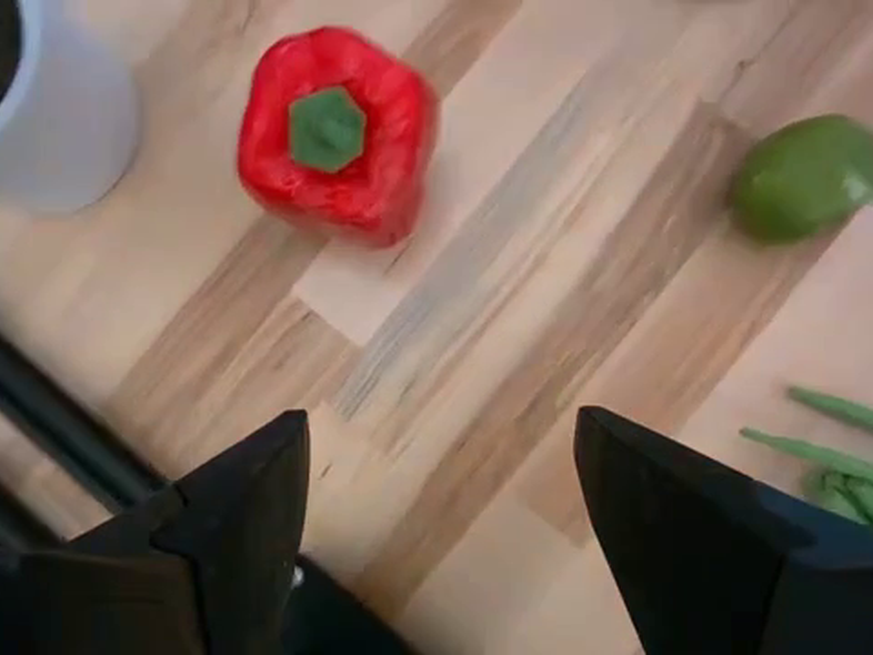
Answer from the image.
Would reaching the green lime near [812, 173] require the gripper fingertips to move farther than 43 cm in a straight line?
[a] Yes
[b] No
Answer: b
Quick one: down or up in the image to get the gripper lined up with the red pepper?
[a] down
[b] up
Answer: b
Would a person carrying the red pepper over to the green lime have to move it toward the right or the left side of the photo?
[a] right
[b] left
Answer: a
